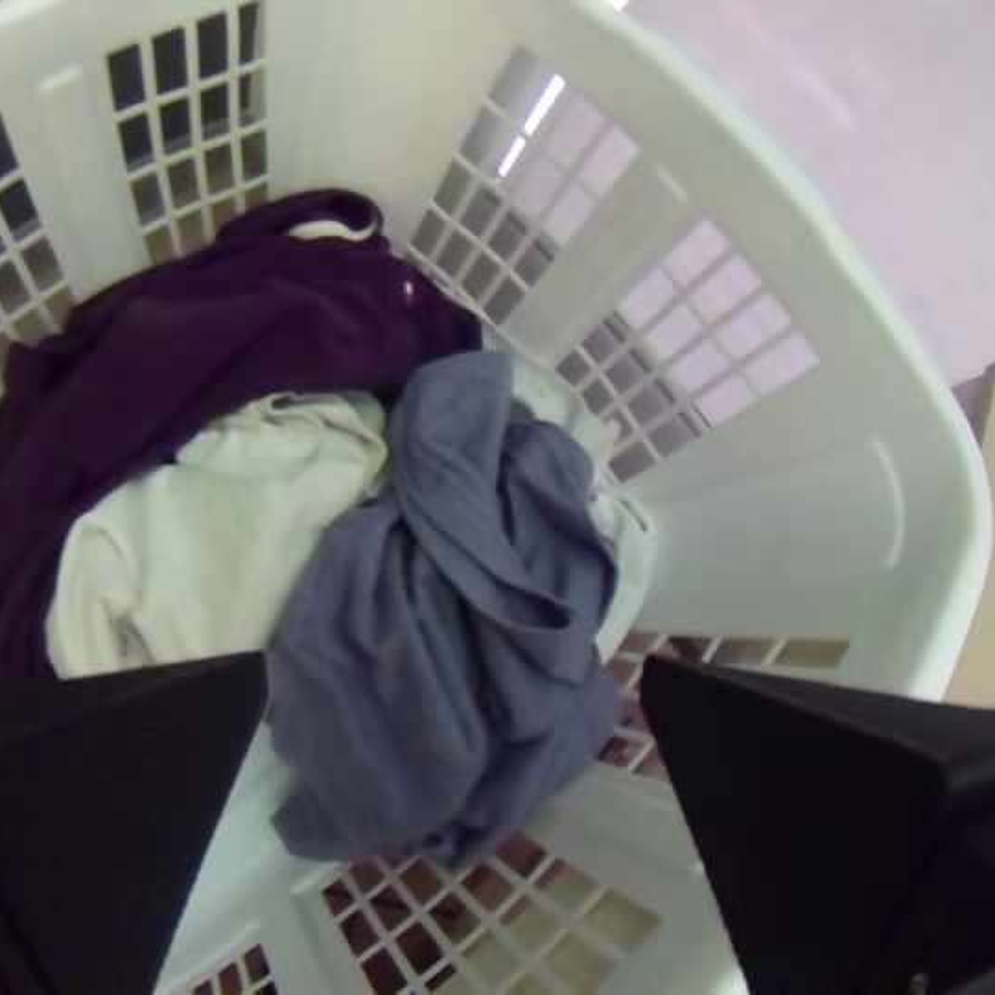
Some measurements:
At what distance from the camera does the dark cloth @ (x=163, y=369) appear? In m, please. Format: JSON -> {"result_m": 0.257}
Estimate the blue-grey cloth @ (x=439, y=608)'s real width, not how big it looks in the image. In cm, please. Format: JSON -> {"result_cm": 14.7}
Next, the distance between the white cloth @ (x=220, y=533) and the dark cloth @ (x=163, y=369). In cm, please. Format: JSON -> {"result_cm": 7.8}
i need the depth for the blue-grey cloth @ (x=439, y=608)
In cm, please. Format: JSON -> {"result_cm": 25.1}
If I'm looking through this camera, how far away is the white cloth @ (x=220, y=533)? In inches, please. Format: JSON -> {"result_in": 10.0}
